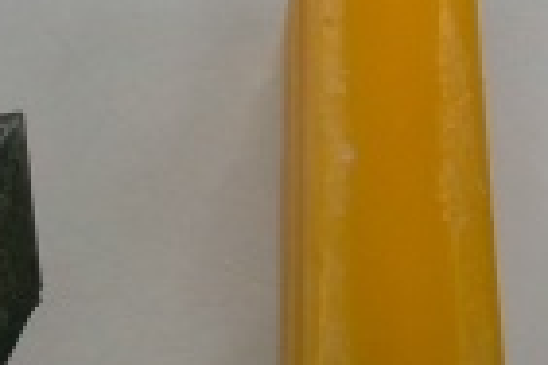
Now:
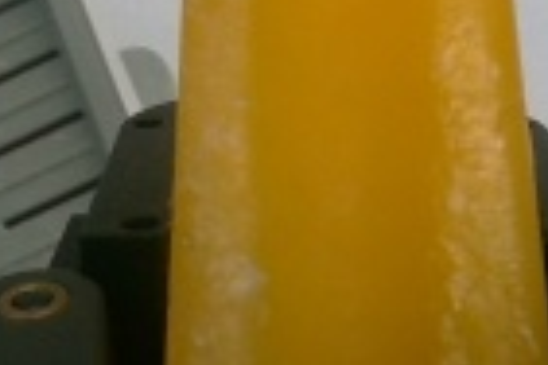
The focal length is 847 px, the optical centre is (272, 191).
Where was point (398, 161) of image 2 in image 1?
moved
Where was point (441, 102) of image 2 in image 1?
moved
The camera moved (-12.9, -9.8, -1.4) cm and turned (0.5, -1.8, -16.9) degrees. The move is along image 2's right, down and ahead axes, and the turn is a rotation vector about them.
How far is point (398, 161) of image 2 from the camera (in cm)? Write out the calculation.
In image 1: it moved, so can't triangulate
Depth by eye ≈ 7.5 cm
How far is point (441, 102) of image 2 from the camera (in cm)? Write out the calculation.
In image 1: it moved, so can't triangulate
Depth by eye ≈ 7.6 cm
